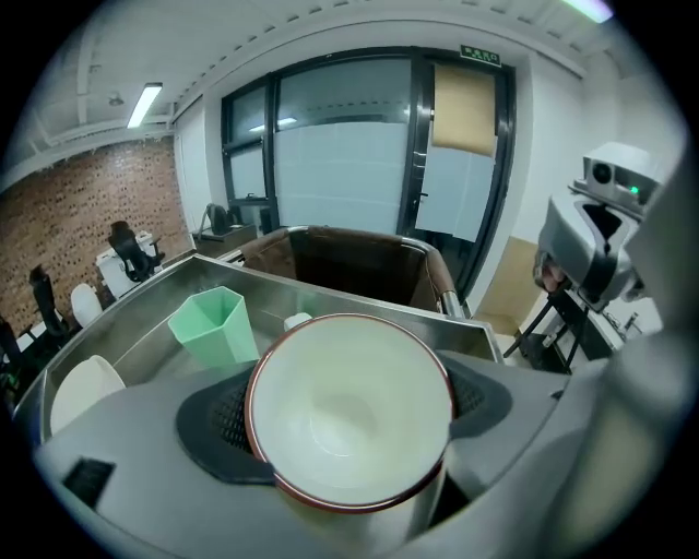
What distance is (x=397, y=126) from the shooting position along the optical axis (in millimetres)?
1171

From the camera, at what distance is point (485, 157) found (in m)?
1.04

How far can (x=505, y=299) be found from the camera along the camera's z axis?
126.8 centimetres

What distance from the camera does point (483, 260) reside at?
4.884 feet

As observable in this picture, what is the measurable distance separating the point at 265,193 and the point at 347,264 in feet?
6.85

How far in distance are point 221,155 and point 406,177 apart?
266.1 centimetres

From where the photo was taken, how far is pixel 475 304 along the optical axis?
4.923 ft

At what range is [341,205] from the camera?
1.75 m

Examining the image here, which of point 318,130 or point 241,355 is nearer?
point 241,355

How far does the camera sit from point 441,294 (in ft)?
0.80

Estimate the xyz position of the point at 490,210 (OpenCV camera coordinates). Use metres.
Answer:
(1.345, -0.653, 1.253)

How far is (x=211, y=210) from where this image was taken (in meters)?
1.47

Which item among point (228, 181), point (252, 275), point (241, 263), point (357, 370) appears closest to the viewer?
point (357, 370)

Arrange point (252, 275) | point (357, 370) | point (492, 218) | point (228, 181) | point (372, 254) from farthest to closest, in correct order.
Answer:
point (228, 181), point (492, 218), point (372, 254), point (252, 275), point (357, 370)

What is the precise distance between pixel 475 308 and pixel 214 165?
12.720 ft

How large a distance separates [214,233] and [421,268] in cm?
210.0

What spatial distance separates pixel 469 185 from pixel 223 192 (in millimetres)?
3234

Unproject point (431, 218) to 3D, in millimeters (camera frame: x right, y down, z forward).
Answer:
(798, -586, 1504)

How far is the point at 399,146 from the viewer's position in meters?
1.26

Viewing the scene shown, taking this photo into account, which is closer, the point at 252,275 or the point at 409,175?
the point at 252,275

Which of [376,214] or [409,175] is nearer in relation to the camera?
[409,175]

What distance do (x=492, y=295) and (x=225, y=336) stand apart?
1.91m

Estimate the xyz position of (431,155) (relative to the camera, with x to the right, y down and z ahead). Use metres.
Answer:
(0.728, -1.114, 1.215)
